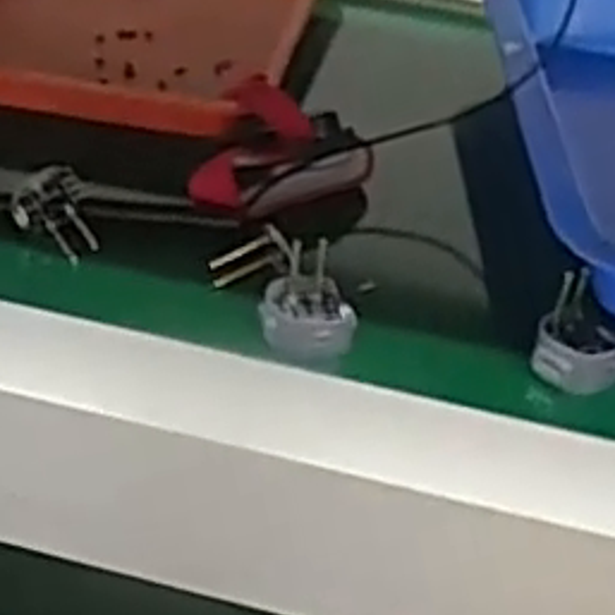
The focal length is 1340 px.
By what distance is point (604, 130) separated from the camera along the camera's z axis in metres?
0.607

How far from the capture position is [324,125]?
48.3 cm

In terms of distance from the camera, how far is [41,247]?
1.448ft

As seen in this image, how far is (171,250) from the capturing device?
443 mm

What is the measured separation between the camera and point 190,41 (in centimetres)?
57.9

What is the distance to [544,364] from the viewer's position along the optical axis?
1.310 feet

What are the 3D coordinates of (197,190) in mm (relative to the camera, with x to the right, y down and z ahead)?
(-38, -39, 462)

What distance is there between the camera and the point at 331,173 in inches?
19.07

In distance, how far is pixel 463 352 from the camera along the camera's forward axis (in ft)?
1.369

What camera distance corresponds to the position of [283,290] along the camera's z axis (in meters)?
0.412
